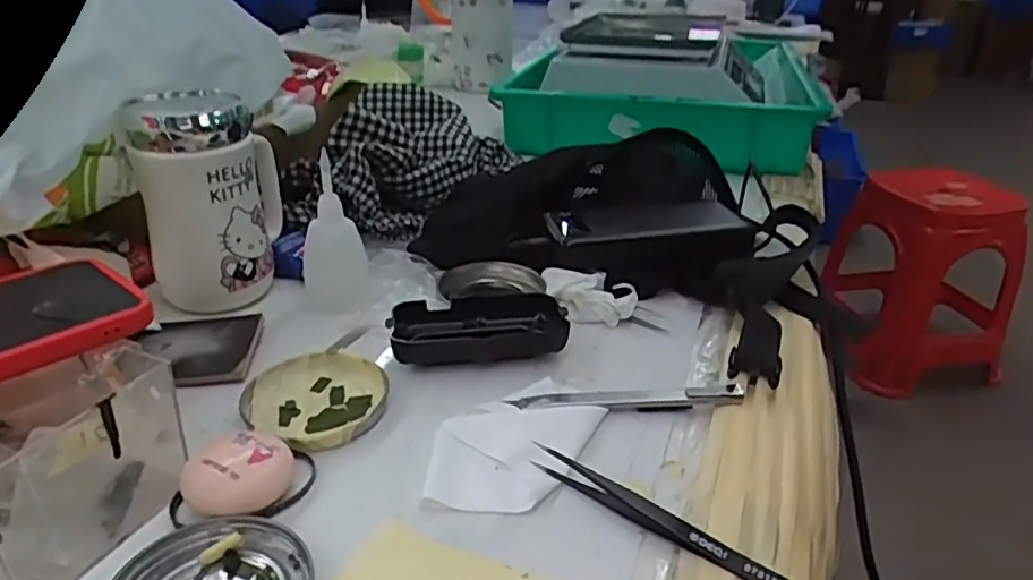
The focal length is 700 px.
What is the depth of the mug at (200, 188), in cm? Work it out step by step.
Edge pixels: (185, 91), (235, 310)
Actual span ~ 15.8 cm
Span in the image = sqrt((235 - 185)**2 + (310 - 91)**2) = 225 px
Distance from the camera = focal length * actual span / span in the image = 700 * 15.8 / 225 = 49.2 cm
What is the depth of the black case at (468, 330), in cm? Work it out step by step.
Edge pixels: (390, 335), (570, 323)
Actual span ~ 11.5 cm
Span in the image = sqrt((570 - 390)**2 + (335 - 323)**2) = 180 px
Distance from the camera = focal length * actual span / span in the image = 700 * 11.5 / 180 = 44.7 cm
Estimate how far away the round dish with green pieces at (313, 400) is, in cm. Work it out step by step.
Edge pixels: (238, 411), (389, 390)
Actual span ~ 8.7 cm
Span in the image = sqrt((389 - 238)**2 + (411 - 390)**2) = 152 px
Distance from the camera = focal length * actual span / span in the image = 700 * 8.7 / 152 = 40.1 cm
